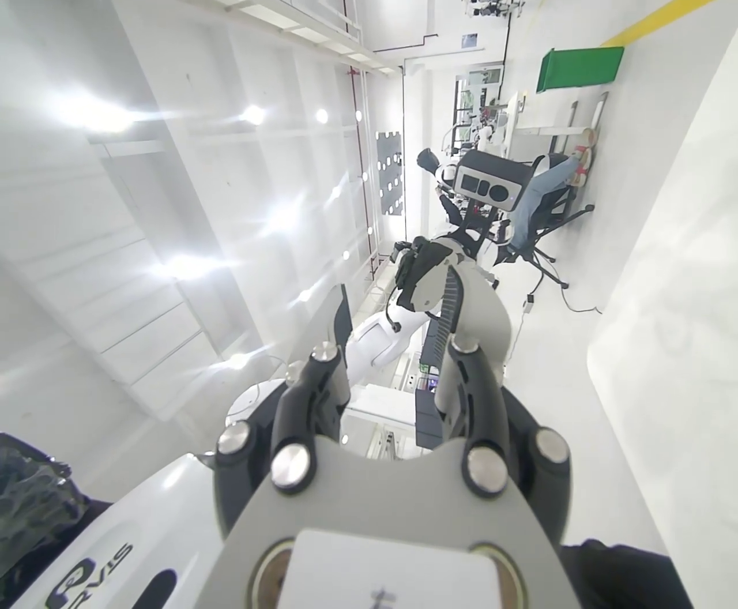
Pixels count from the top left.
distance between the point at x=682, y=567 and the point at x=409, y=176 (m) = 7.1
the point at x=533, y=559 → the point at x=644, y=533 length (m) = 1.7
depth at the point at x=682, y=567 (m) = 0.2
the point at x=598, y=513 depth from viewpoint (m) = 1.4
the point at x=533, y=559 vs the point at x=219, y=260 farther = point at x=219, y=260
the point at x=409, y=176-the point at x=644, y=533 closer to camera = point at x=644, y=533
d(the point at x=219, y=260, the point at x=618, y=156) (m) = 4.3
